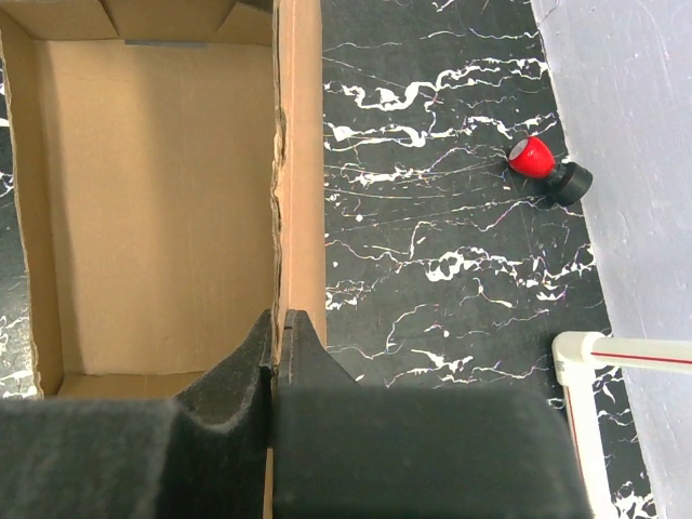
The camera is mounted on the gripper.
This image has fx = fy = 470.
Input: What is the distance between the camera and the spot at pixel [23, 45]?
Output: 30.1 centimetres from the camera.
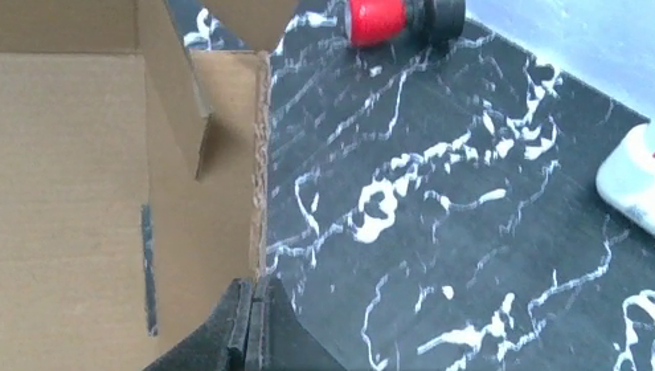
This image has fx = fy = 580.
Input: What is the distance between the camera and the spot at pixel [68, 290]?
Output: 20.6 centimetres from the camera.
